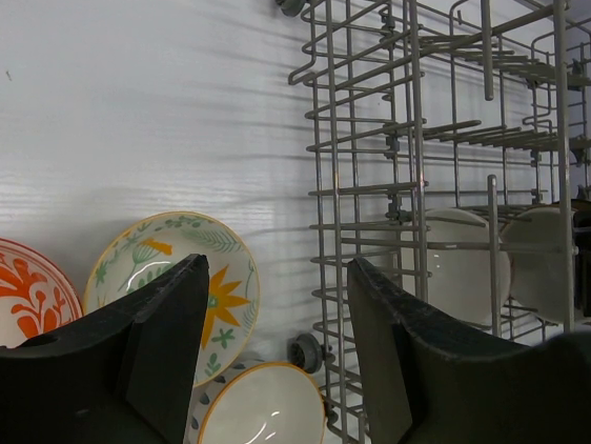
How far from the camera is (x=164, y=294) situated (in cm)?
10.3

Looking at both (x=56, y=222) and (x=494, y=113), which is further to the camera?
(x=494, y=113)

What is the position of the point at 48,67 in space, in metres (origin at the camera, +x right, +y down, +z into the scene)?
(-0.170, -0.106, 0.279)

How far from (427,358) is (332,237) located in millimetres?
349

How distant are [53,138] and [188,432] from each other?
23.7 centimetres

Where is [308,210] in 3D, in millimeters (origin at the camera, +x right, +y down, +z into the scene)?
(13, -11, 398)

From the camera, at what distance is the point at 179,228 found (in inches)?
11.50

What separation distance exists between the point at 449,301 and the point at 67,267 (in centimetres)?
33.3

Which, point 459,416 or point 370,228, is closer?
point 459,416

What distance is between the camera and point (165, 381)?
0.332 feet

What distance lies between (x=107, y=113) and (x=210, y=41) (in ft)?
0.36

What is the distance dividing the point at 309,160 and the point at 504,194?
30.7cm

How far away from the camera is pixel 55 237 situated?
0.28m

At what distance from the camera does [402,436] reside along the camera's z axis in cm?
7.6

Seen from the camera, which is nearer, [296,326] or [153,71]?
[153,71]

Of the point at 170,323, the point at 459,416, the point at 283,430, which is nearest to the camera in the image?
the point at 459,416

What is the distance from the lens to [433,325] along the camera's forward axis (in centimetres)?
8.3

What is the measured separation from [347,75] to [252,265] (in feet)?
0.77

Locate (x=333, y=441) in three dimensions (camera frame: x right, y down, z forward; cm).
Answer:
(3.8, 21.6, 40.5)

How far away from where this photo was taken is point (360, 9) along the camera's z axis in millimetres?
434

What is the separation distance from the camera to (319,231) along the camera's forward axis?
15.61 inches

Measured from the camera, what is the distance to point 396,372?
7.7cm

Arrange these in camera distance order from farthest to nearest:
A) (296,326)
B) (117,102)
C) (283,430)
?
(296,326) → (283,430) → (117,102)
